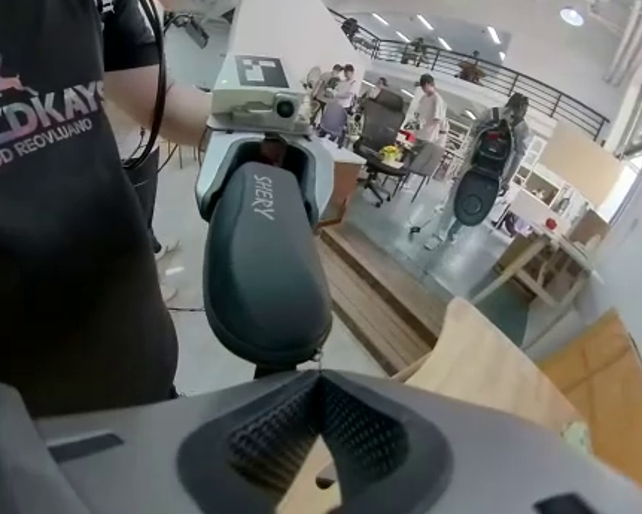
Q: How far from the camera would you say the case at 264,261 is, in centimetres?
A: The case at 264,261 sits about 9.9 centimetres away.
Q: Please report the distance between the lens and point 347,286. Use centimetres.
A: The camera is 159.6 centimetres from point 347,286.
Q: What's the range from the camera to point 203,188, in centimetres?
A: I'd say 14.5 centimetres.
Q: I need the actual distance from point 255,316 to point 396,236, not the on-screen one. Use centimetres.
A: I get 215.5 centimetres.
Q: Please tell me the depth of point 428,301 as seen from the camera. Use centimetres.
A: It's about 152.2 centimetres away.
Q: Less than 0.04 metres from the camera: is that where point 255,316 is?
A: No
